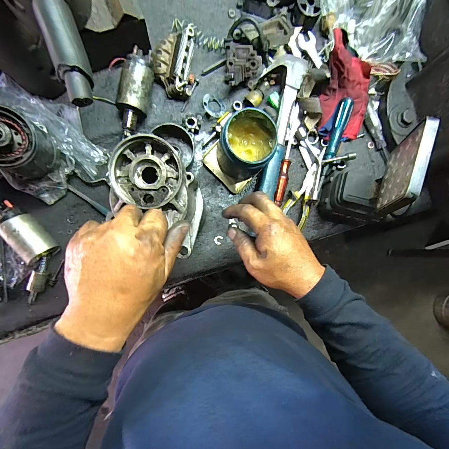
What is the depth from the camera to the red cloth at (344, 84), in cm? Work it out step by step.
Edges: (342, 31), (320, 131)
Physical span across the line of sight ≈ 18.5 cm
Span in pixels = √((342 − 320)² + (131 − 31)²) = 102 px
Focal length ≈ 260 px
Depth = focal length × physical span / span in pixels = 260 × 18.5 / 102 = 47.2 cm
